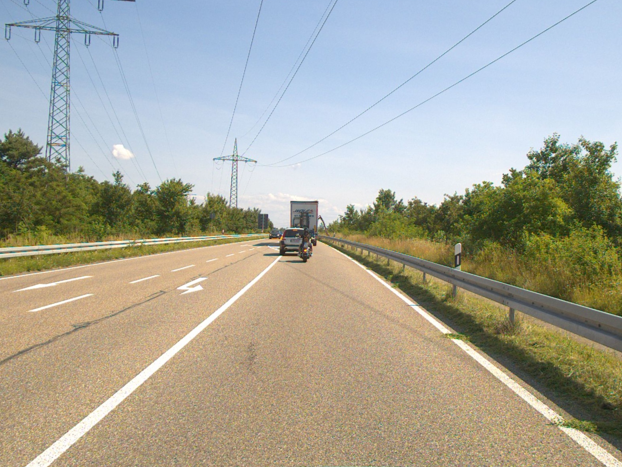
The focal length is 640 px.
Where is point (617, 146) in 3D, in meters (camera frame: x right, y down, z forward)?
(10.59, -2.87, 22.01)

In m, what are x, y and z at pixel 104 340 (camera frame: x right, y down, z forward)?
(-2.78, 1.37, 8.73)

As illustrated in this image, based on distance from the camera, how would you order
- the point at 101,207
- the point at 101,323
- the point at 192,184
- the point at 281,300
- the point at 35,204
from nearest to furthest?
the point at 101,323, the point at 281,300, the point at 35,204, the point at 101,207, the point at 192,184

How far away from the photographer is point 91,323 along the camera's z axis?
10.1 metres

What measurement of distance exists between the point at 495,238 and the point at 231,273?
13000mm

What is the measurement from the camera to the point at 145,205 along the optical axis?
59929mm

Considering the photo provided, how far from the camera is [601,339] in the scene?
6.38 meters

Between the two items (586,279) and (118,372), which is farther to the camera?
(586,279)

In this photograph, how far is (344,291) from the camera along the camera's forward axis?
1597 centimetres

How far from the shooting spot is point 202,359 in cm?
754

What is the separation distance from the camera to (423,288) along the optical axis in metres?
16.0

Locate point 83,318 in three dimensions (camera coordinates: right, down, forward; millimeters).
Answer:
(-3785, 1350, 10739)

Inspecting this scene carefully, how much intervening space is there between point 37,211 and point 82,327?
107ft

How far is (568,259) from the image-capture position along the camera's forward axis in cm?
1721

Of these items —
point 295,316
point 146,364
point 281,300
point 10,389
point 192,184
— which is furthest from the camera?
point 192,184

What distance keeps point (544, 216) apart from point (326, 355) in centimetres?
2230

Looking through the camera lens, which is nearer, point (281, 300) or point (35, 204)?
point (281, 300)

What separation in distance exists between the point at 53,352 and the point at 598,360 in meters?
6.44

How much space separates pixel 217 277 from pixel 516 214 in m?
15.3

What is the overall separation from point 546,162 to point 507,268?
2081 centimetres

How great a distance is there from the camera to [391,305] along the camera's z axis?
43.0 feet

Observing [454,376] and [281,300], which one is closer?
[454,376]

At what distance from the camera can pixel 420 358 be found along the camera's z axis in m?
7.66
